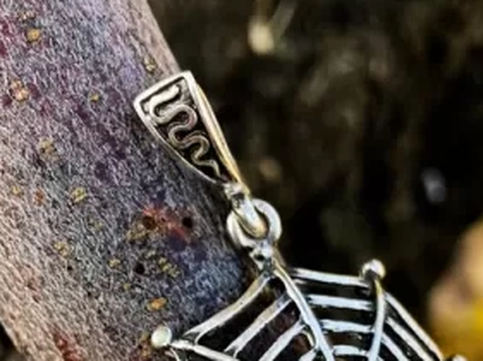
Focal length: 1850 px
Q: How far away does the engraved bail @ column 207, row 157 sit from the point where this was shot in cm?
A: 12.2 cm.
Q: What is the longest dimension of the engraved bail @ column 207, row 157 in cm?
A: 1.3 cm.
